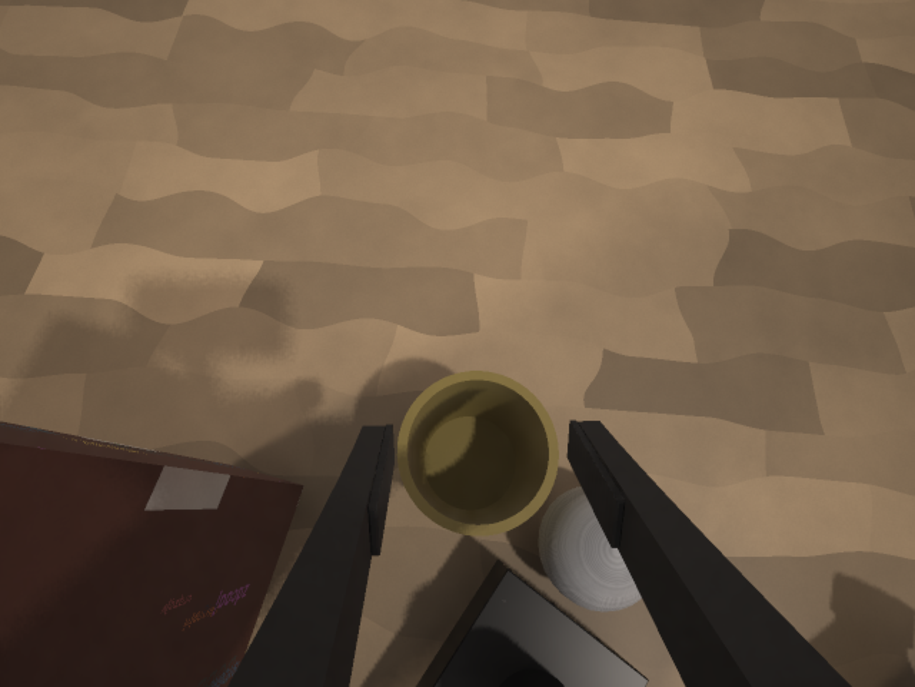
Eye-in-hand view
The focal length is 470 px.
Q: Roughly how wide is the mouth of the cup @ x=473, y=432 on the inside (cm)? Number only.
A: 4.6
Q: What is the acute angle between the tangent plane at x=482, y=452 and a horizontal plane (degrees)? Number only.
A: 0
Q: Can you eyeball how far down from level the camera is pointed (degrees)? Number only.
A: 71
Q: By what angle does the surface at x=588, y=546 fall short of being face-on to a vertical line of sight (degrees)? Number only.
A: 24
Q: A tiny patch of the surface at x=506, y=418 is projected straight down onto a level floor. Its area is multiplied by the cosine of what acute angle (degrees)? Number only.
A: 84
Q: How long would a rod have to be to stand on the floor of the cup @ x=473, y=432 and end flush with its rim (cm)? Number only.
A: 4.8
